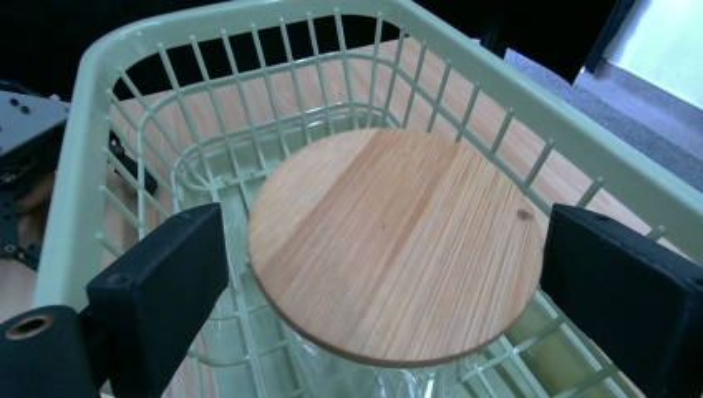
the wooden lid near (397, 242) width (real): 2.6 inches
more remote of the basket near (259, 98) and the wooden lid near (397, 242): The basket
